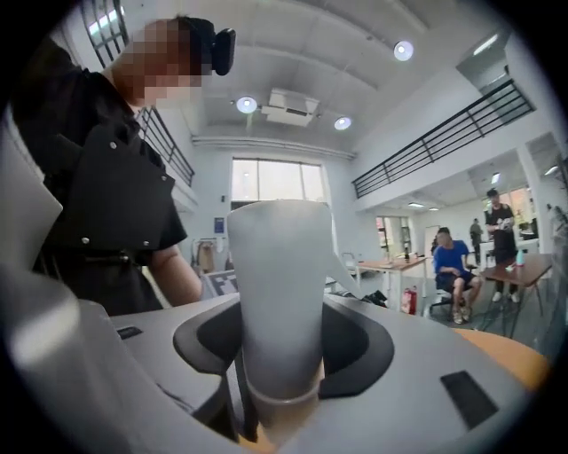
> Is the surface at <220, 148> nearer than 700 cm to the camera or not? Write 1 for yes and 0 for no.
1
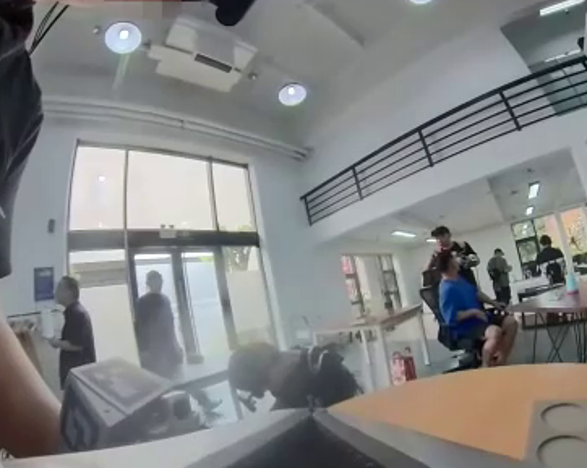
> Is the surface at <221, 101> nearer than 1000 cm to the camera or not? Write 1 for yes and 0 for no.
1
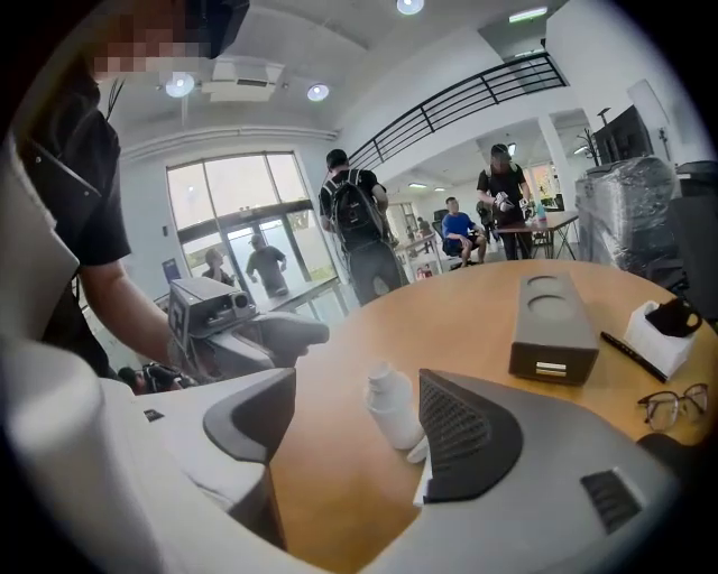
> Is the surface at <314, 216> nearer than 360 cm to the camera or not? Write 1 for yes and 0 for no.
0
